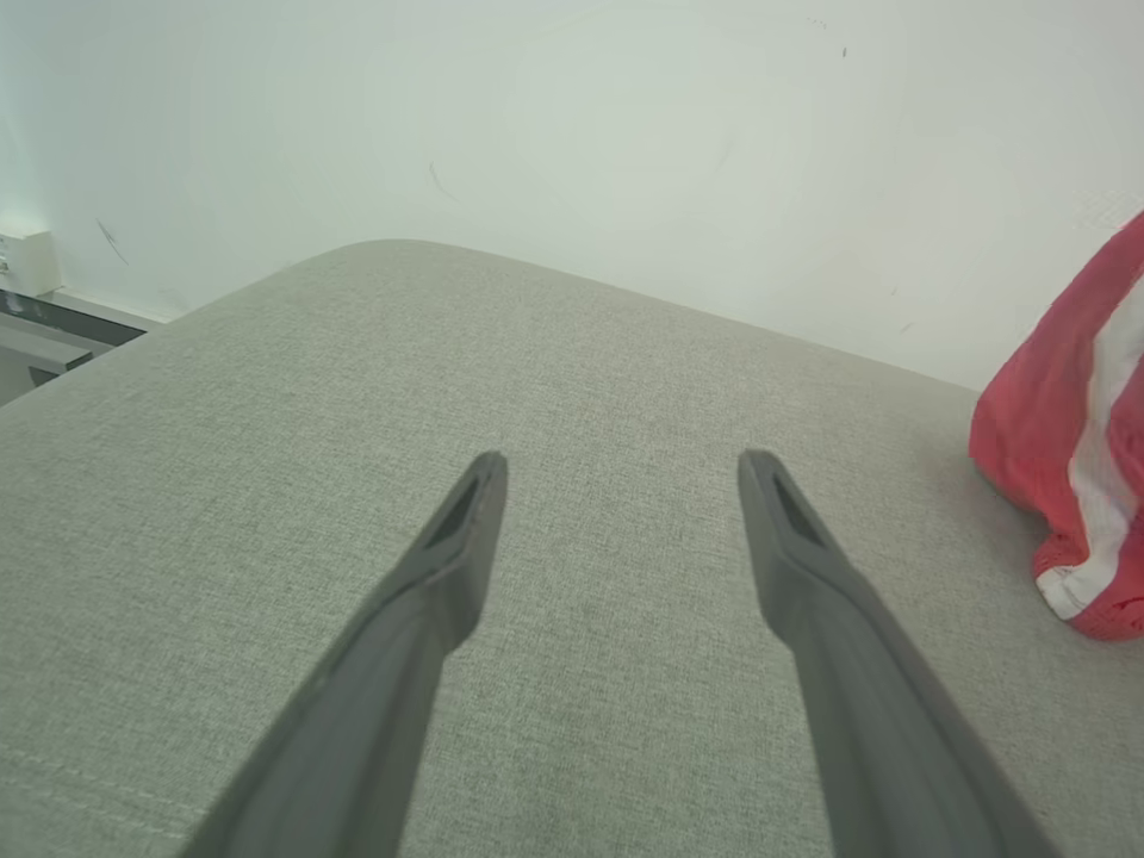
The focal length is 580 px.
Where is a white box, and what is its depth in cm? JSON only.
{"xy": [8, 242], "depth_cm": 73.0}
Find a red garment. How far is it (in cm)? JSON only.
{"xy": [1094, 433], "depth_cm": 27.3}
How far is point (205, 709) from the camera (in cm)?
18.5
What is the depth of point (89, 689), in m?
0.18
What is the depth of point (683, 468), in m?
0.31
